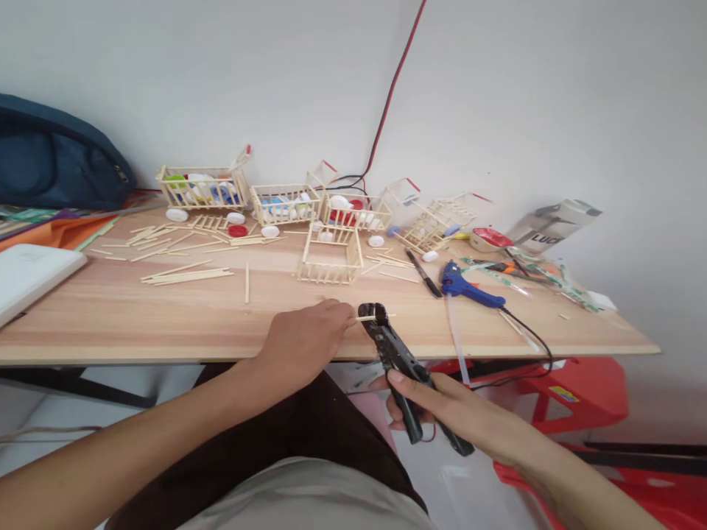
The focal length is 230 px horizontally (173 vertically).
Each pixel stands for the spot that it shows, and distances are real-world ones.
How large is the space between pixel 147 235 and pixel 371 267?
0.378 m

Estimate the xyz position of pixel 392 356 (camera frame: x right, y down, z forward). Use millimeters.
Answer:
(42, 135, 263)

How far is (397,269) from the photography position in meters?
0.442

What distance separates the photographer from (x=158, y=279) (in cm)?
29.5

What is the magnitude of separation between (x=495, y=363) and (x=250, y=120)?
5.520 ft

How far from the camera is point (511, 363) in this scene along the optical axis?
1.658 ft

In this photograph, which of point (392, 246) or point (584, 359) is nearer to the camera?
point (392, 246)

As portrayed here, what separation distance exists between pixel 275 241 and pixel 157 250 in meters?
0.180

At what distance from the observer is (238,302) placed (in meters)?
0.304

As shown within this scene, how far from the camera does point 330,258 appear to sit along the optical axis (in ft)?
1.412

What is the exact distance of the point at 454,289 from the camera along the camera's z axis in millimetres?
419

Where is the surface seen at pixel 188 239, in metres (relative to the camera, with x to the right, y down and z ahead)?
(-0.276, -0.057, 0.369)

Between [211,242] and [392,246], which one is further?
[392,246]

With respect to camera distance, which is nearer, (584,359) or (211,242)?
(211,242)

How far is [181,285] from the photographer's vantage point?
30.0 cm

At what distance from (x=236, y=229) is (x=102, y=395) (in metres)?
0.591

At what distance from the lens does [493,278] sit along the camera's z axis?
1.636 ft

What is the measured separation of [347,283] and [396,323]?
0.109 metres

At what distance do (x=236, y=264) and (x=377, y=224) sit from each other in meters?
0.275

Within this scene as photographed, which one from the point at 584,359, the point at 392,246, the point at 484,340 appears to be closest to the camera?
the point at 484,340

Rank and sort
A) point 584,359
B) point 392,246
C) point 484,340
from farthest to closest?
1. point 584,359
2. point 392,246
3. point 484,340

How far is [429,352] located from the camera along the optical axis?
32.9 cm

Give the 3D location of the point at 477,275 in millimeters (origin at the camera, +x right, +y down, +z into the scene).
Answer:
(248, 28, 489)
